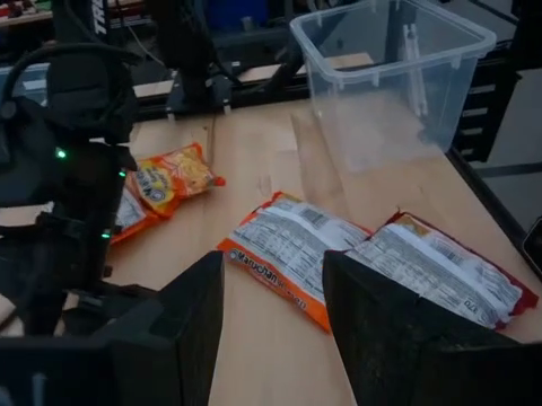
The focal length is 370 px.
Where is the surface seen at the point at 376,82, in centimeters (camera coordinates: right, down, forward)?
(11.5, -13.2, 41.2)

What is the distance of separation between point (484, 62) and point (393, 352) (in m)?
0.763

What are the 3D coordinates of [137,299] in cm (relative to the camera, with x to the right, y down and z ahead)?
(-10.6, 7.6, 28.1)

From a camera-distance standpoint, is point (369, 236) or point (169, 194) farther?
point (169, 194)

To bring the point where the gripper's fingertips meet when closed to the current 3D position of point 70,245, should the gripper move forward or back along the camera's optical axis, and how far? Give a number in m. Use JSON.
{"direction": "forward", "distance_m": 0.154}

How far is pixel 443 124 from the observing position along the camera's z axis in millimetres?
485

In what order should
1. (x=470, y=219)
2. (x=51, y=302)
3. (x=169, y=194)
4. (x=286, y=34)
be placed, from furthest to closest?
(x=286, y=34) → (x=169, y=194) → (x=470, y=219) → (x=51, y=302)

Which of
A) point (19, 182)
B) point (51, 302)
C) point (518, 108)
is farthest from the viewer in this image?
point (518, 108)

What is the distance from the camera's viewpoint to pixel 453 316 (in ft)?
0.226

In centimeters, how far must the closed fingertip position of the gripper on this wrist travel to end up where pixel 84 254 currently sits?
22.3

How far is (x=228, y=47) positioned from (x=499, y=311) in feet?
8.820

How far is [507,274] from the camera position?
33.6 cm

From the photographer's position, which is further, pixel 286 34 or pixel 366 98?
pixel 286 34

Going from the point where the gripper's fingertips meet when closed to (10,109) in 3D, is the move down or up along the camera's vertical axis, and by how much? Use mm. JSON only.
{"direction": "up", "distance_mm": 82}

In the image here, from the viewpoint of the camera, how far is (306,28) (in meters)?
0.590

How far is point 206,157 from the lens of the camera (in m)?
0.576

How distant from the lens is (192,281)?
0.081m

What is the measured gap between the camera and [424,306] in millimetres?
73

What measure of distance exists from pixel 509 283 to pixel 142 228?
1.303ft

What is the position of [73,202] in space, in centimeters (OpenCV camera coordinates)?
(-14.8, -0.1, 26.4)

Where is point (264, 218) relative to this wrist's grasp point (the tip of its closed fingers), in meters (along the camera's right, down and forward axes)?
(-0.010, -0.003, 0.304)

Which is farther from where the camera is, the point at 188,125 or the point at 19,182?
the point at 188,125

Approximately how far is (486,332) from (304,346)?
28.4 cm

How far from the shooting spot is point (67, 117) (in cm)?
25.7

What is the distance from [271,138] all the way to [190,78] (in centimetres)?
20.0

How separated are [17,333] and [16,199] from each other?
0.216m

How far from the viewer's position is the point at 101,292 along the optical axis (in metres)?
0.288
